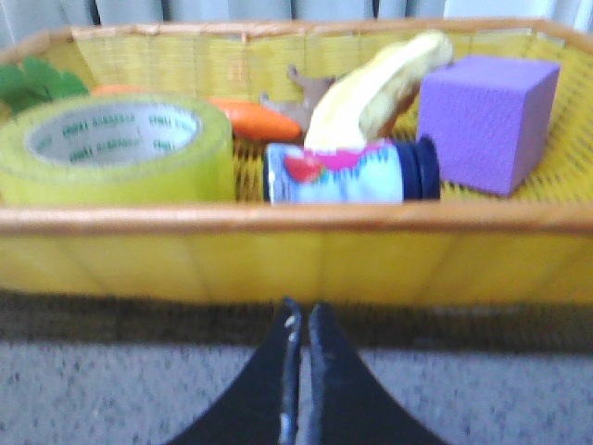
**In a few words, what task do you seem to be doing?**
Picking or placing items in a container

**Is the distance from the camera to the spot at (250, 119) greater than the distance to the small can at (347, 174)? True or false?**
True

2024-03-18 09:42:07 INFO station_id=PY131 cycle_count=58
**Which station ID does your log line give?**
The log line gives the station ID as PY131.

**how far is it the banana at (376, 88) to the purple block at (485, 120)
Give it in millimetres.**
71 millimeters

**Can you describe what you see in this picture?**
A yellow container with a brown rim sits on a speckled grey surface, holding a roll of yellow-green tape, a purple block, a small blue and white can, a banana, something orange like a carrot and a few other items, with dark gripper fingers at the bottom.

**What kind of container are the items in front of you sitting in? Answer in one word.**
Basket

